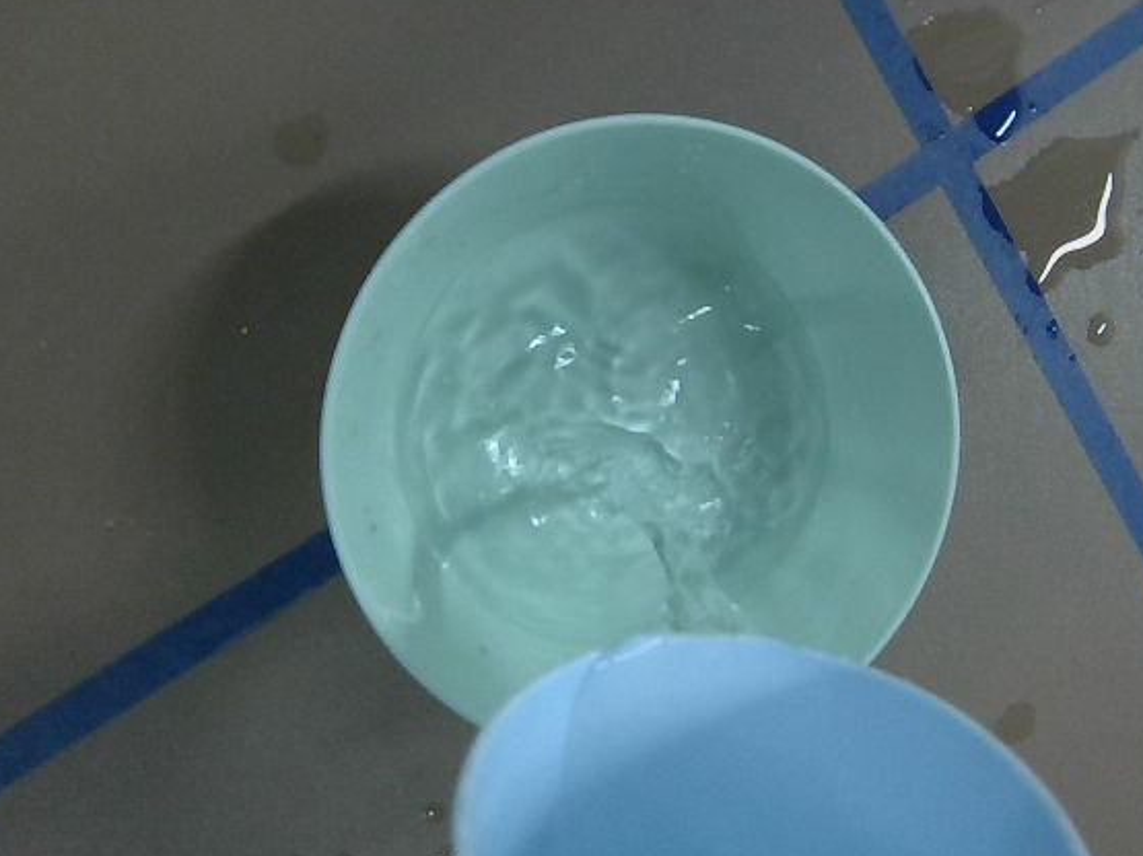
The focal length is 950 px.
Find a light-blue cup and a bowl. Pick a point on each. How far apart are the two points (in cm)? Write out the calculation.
Light-blue cup: at (670, 764), depth ≈ 16.3 cm
Bowl: at (643, 387), depth ≈ 21.5 cm
Gap across the image ≈ 6.5 cm
Depth gap = 21.5 - 16.3 = 5.2 cm
Total distance = sqrt(gap across the image^2 + depth gap^2) = sqrt(6.5^2 + 5.2^2) = 8.3 cm
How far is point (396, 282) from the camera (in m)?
0.17
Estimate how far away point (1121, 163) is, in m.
0.25
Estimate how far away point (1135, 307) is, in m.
0.25
